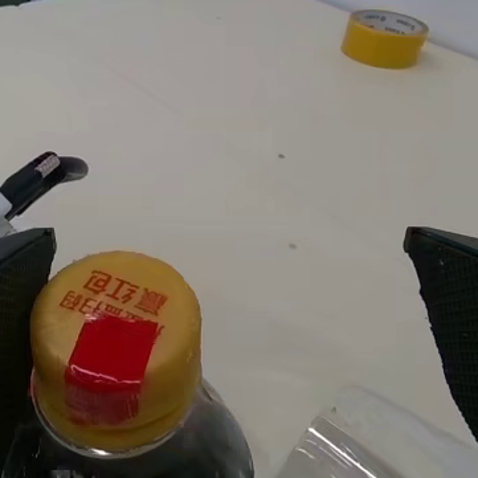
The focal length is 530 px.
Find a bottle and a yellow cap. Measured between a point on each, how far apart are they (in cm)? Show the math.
Bottle: at (118, 419), depth ~ 8.0 cm
Yellow cap: at (115, 335), depth ~ 8.2 cm
Difference across the image ~ 1.2 cm
Depth difference = 8.2 - 8.0 = 0.2 cm
Total distance = sqrt(difference across the image**2 + depth difference**2) = sqrt(1.2**2 + 0.2**2) = 1.2 cm
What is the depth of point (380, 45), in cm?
56.0
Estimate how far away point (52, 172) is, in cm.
16.3
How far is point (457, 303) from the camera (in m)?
0.09
